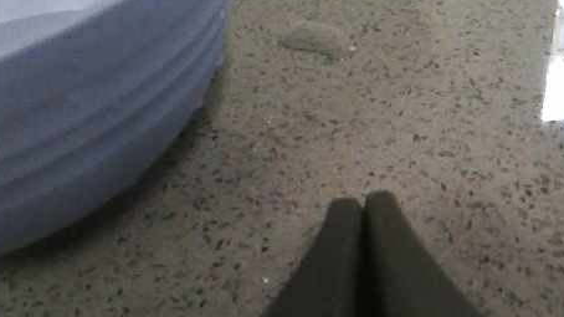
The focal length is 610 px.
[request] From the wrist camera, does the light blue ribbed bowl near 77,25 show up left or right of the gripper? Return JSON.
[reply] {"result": "left"}
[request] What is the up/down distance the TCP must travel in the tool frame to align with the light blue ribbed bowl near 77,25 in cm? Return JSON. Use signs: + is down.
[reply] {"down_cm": -4.2}
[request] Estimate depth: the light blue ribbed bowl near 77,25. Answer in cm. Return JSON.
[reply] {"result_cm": 10.4}
